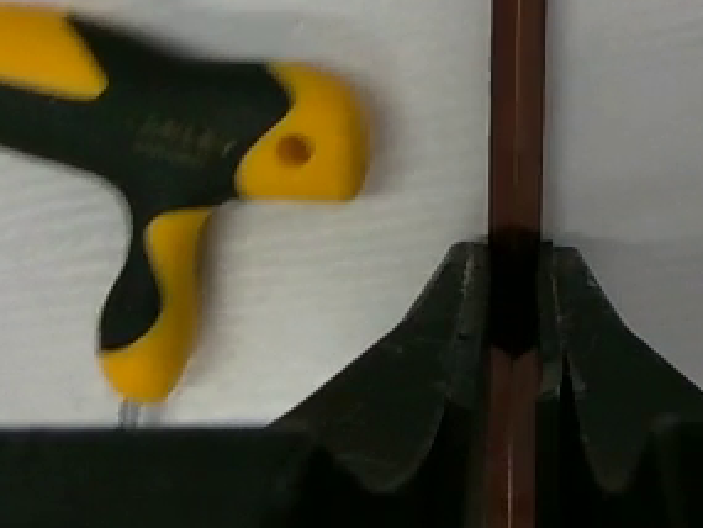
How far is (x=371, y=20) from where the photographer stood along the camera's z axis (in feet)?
0.462

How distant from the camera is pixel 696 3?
0.132m

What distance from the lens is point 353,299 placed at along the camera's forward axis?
0.507 feet

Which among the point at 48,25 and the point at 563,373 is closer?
the point at 563,373

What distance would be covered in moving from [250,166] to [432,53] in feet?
0.101

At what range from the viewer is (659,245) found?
0.143 m

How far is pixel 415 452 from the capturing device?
0.247ft

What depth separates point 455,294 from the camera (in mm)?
121

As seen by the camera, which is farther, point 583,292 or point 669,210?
point 669,210

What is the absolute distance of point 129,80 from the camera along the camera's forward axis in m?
0.138

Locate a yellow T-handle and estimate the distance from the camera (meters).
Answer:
(156, 124), 0.139 meters

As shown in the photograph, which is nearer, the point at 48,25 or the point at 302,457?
the point at 302,457

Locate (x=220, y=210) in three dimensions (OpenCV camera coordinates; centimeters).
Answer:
(-1.9, -0.8, 15.4)

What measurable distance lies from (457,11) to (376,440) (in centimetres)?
7.9

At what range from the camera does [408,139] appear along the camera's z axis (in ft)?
0.477

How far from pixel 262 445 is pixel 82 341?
0.419 feet

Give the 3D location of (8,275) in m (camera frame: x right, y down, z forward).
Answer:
(-0.052, 0.001, 0.163)

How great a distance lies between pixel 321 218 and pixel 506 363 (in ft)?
0.117
